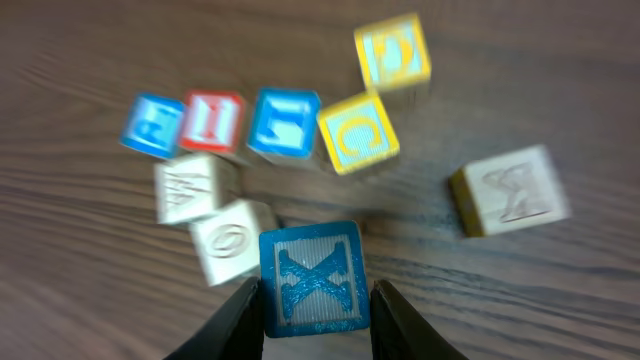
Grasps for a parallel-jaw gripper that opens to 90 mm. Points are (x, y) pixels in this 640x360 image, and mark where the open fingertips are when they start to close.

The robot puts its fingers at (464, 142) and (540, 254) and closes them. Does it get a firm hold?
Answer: Yes

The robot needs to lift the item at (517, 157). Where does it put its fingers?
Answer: [[436, 213], [558, 182]]

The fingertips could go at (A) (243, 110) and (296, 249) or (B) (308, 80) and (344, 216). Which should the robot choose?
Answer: B

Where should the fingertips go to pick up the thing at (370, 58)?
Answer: [[328, 85], [385, 196]]

